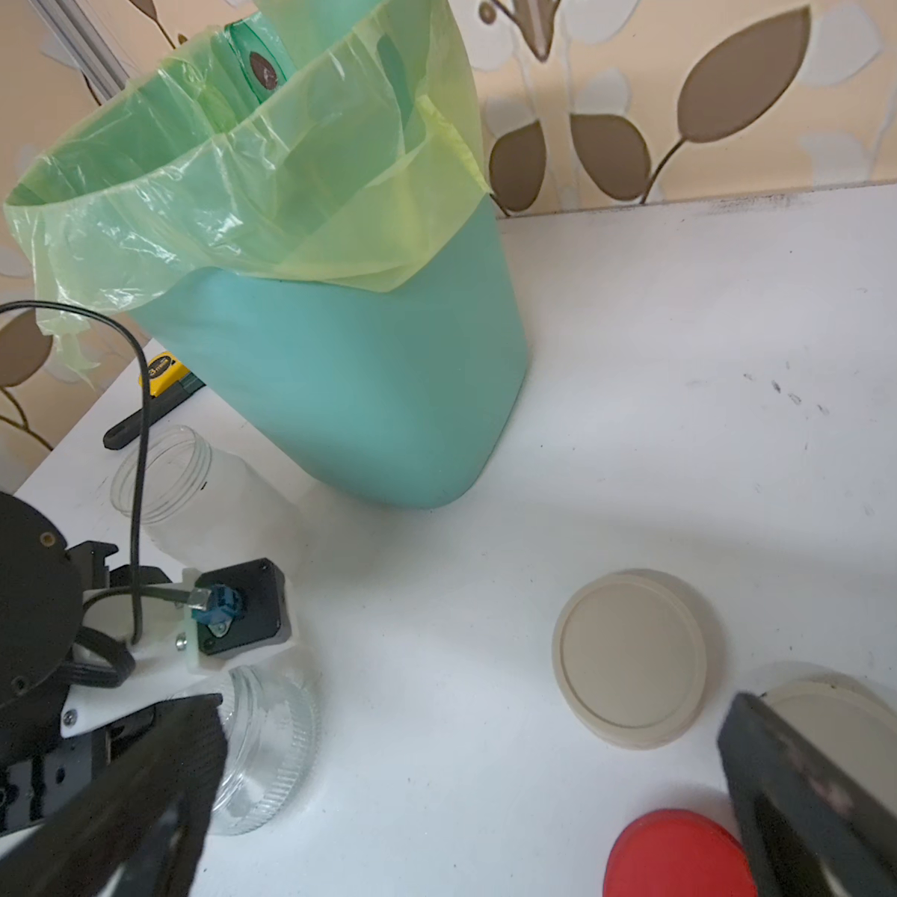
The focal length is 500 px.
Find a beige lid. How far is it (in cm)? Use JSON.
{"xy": [629, 652], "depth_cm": 27.3}
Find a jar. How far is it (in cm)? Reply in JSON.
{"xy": [216, 518], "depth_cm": 33.1}
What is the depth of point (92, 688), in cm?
19.9
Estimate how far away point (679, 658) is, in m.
0.26
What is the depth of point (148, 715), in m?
0.22
